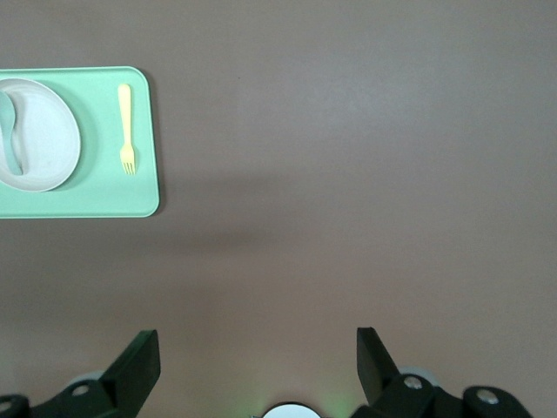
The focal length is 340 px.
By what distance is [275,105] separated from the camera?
580 mm

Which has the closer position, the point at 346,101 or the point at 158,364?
the point at 158,364

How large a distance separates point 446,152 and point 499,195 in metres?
0.127

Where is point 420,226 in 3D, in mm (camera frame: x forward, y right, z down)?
(615, 257, 30)

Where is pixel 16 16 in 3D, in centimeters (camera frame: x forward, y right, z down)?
(56.6, -44.7, -32.8)

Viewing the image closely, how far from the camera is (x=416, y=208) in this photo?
1.996 feet

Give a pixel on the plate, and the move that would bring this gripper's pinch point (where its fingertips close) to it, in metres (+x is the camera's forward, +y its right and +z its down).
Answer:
[43,140], offset (0.442, -0.419, -0.187)

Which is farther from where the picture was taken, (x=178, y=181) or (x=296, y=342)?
(x=296, y=342)

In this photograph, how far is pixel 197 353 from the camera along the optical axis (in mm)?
695

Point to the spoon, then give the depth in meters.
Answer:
(8, 129), 0.592 meters

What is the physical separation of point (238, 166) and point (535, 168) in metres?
0.523

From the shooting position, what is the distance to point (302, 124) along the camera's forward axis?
585mm

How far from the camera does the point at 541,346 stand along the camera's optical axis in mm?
656

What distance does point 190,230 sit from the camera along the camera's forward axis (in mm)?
637

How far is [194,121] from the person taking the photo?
1.944ft

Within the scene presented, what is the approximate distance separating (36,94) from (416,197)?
697mm

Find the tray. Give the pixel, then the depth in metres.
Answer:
(105, 200), 0.631 metres

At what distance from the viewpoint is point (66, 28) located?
567 mm

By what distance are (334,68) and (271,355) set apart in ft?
1.842

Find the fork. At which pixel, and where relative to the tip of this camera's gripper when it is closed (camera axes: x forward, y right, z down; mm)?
(127, 126), offset (430, -261, -208)

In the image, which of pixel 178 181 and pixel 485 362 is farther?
pixel 485 362
